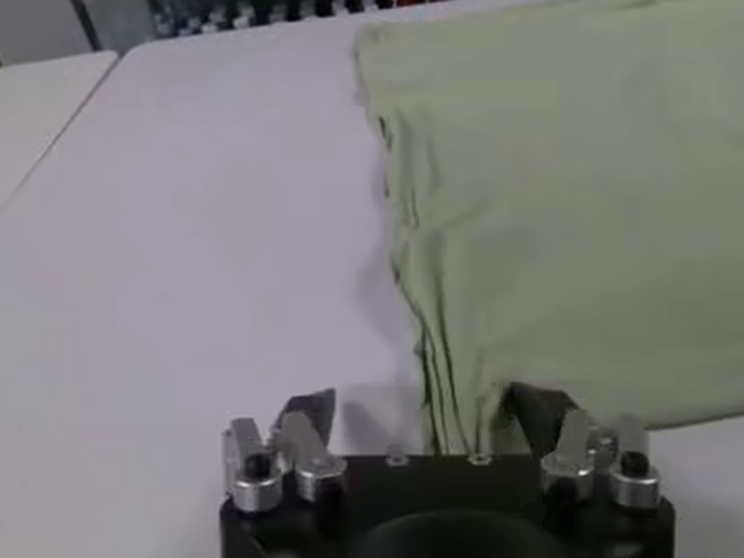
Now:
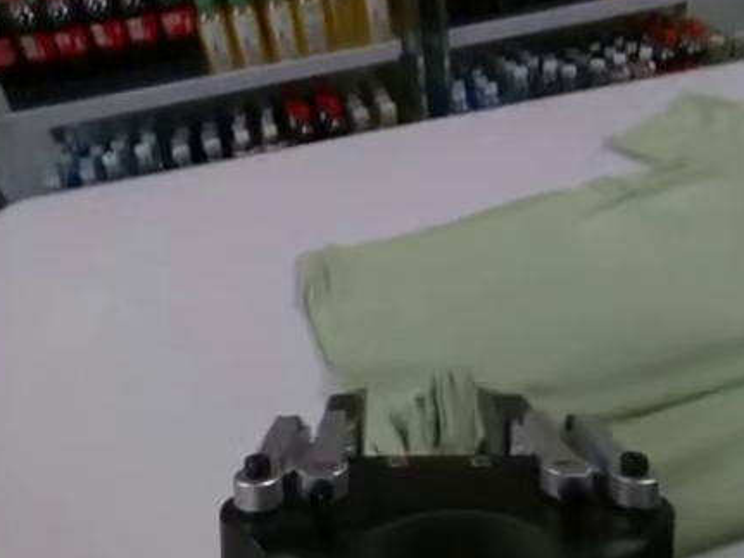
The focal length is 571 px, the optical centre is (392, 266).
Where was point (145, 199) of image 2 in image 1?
[274, 45]
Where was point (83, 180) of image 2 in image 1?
hidden
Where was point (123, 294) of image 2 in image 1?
[264, 129]
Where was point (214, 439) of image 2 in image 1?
[379, 263]
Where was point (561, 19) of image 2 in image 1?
out of view
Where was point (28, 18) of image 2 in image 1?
out of view
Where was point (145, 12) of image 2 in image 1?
out of view
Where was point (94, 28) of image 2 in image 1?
out of view
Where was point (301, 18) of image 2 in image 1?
out of view
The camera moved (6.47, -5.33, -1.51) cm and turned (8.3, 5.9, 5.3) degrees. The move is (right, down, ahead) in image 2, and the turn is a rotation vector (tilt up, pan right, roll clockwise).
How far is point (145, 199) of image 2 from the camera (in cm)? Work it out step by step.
In image 1: (274, 45)
Lens distortion: small
Corrected for the turn = (274, 45) rotated by (-8.3, -5.9, -5.3) degrees = (202, 145)
Shift in x = 202 - 145 = 57 px
Pixels from centre = 202 - 392 = -190 px
Depth = (focal length × move right - pixels from centre × move ahead) / shift = (571 × 6.47 - (-190) × (-1.51)) / 57 = (3694.37 - 286.9) / 57 = 3407.47 / 57 = 59.8 cm
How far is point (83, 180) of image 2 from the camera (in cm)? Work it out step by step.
In image 1: hidden, so can't triangulate
Estimated depth ≈ 130.9 cm
